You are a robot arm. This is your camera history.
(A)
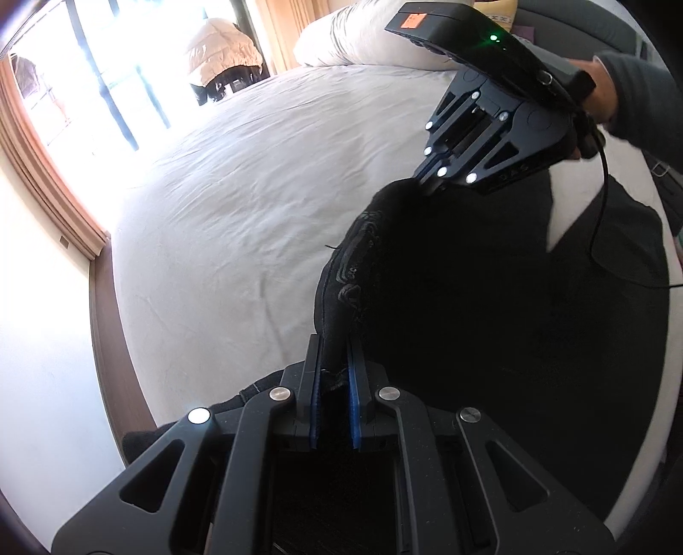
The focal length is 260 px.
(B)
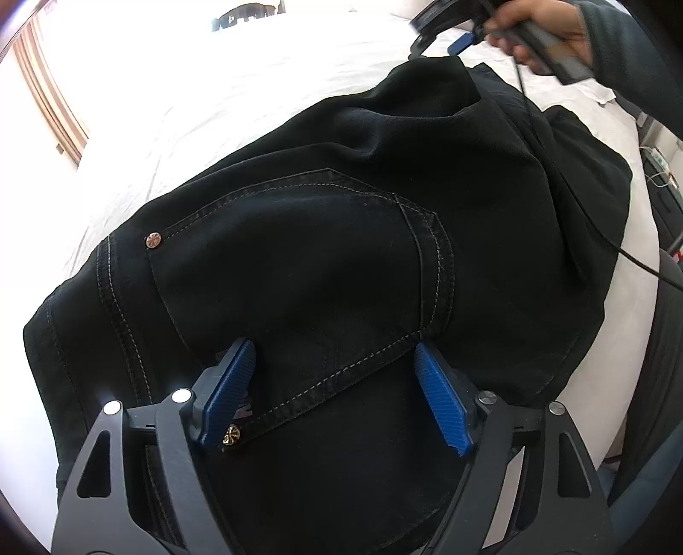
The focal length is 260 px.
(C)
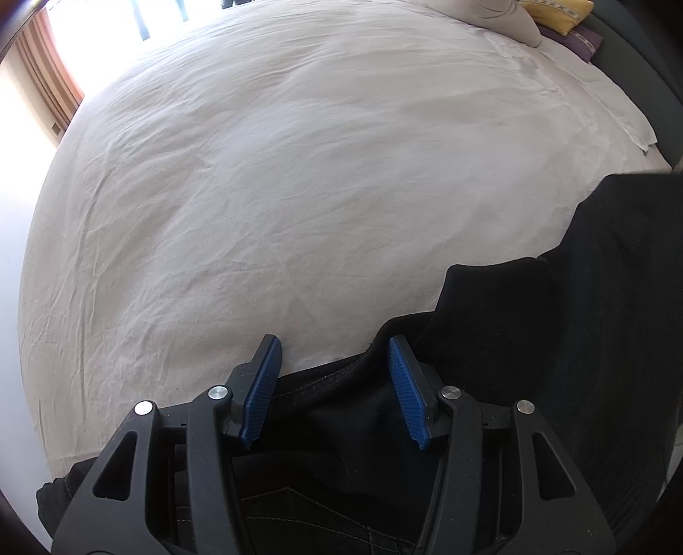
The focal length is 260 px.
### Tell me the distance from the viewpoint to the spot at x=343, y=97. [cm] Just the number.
17.6

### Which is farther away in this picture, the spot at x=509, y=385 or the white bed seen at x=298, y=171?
white bed seen at x=298, y=171

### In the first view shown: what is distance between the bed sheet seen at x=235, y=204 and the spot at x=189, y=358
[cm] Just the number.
23.2

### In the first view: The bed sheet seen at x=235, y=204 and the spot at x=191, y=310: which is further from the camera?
bed sheet seen at x=235, y=204

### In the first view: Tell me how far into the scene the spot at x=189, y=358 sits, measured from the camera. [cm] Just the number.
22.7

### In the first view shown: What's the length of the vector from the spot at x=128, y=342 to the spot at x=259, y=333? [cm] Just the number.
19.1

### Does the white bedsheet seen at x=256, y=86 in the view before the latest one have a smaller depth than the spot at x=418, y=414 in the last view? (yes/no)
No.

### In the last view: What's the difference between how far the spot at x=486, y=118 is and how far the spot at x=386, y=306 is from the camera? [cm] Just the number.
6.3

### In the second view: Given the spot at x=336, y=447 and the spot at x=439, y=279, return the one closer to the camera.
spot at x=336, y=447

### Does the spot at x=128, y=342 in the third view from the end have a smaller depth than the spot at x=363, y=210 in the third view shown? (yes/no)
No.

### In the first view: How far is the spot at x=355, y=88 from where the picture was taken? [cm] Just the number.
61.5

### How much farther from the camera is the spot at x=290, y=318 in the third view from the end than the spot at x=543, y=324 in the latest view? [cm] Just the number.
13.2

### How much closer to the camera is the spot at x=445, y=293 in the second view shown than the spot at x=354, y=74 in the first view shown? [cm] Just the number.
63.4

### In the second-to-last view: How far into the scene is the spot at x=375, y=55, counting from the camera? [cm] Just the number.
29.7

